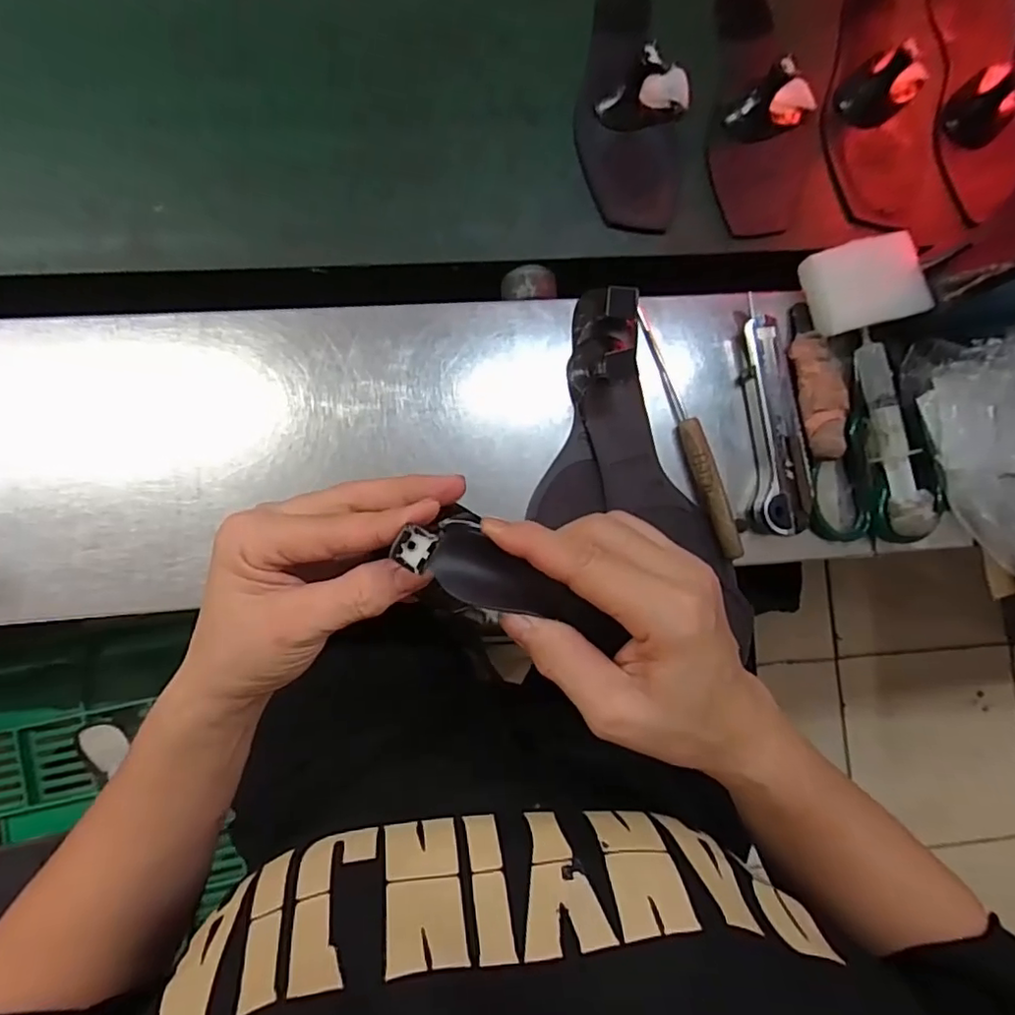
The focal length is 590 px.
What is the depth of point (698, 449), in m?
0.40
